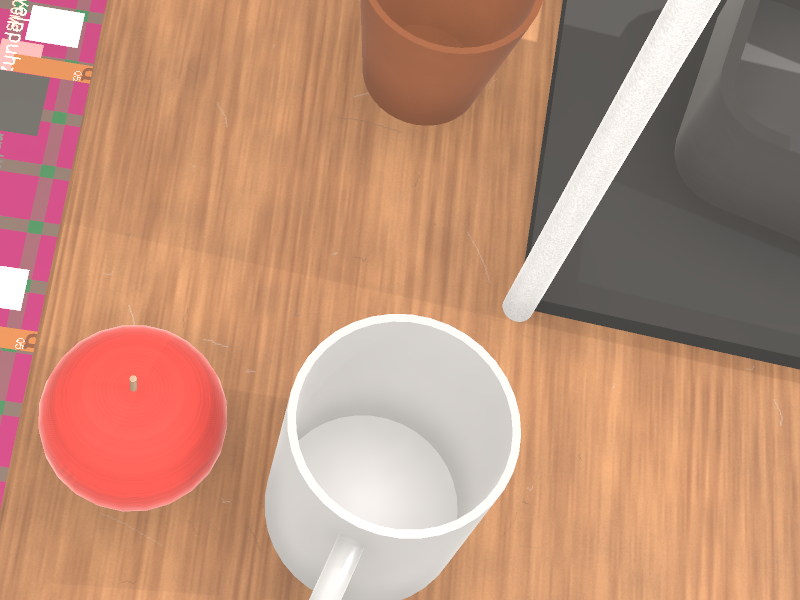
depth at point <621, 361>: 651mm.
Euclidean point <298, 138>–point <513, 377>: 145mm.
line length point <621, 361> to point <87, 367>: 235mm.
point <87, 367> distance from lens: 547mm.
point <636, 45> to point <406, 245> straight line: 153mm.
